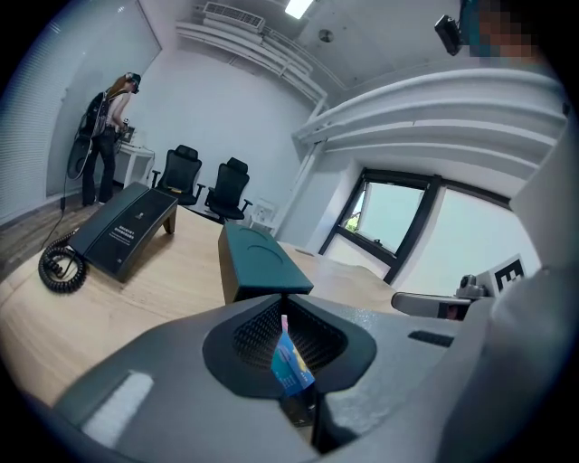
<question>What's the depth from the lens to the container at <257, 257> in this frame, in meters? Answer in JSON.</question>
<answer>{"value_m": 0.263}</answer>
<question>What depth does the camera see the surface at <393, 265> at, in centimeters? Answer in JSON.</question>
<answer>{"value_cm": 100.9}</answer>
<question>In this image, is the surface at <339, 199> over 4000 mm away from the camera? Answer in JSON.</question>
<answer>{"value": false}</answer>
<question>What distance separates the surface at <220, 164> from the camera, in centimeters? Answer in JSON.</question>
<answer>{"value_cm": 182.4}</answer>
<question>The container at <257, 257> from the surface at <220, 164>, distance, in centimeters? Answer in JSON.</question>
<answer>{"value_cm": 210.6}</answer>
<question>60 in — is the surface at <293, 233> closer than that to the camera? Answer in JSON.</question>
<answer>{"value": false}</answer>
